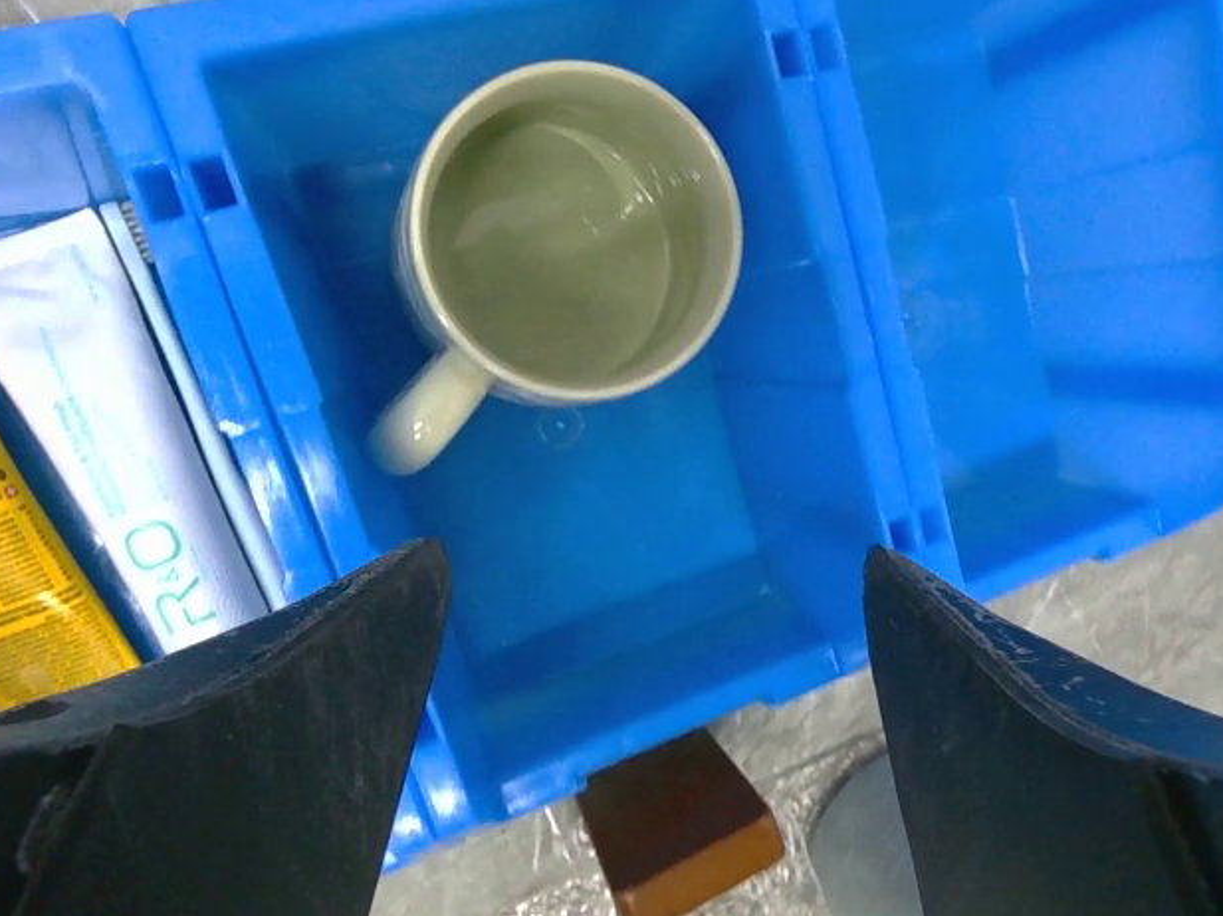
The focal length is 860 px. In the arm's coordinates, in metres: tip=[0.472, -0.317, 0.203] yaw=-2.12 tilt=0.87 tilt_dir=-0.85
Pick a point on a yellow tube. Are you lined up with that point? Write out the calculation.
Yellow tube: at (32, 623)
Spot straight below the gripper: (511, 474)
Offset right in the image ≈ -0.151 m
Offset up in the image ≈ -0.043 m
Image right, in the arm's axes = (cos(yaw), sin(yaw)) = (cos(-2.12), sin(-2.12)) = (-0.522, -0.853)
Image up, in the arm's axes = (-sin(yaw), cos(yaw)) = (0.853, -0.522)
Move = offset right · image right + offset up · image up = -0.151 · (-0.522, -0.853) + (-0.043) · (0.853, -0.522) = (0.042, 0.151) m
New position = tip + move = (0.472, -0.317) + (0.042, 0.151) = (0.514, -0.166) m
Length of the move = √(0.042² + 0.151²) = 0.157 m
Lined up (within 0.02 m)? 0.157 ≥ 0.02, so no
